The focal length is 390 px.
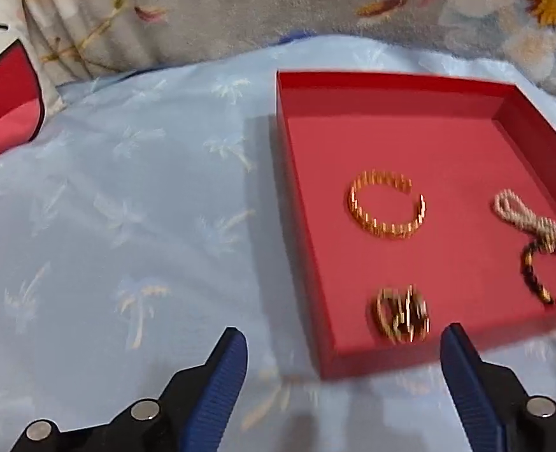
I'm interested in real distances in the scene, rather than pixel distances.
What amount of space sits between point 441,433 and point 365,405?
0.142 feet

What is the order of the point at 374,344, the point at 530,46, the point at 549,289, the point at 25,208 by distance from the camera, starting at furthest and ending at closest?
the point at 530,46 > the point at 25,208 > the point at 549,289 > the point at 374,344

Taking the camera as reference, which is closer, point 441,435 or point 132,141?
point 441,435

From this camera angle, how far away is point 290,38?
1.353ft

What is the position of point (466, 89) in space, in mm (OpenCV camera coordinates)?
(177, -133, 328)

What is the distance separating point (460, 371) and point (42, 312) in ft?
0.786

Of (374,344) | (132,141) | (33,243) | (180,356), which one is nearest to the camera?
(374,344)

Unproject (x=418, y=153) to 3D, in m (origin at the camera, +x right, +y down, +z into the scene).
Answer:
(0.119, -0.063, 0.316)

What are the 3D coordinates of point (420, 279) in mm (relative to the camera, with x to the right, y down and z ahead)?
(90, 35, 237)

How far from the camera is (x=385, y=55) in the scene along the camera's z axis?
0.387 m

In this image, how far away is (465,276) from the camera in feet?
0.780

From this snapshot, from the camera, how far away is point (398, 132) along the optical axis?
0.332 meters

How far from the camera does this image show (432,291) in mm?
231

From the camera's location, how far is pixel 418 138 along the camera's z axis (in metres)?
0.329

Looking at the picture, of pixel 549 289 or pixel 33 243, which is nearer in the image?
pixel 549 289

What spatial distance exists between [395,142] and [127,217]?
0.229m

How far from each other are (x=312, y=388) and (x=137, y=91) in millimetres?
344

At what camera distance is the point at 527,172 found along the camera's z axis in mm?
307

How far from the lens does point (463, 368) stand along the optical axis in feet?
0.281

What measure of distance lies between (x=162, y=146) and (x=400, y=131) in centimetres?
21.2

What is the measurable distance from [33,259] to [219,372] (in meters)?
0.229

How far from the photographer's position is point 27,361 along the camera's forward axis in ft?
0.624

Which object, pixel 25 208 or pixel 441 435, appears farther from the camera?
pixel 25 208
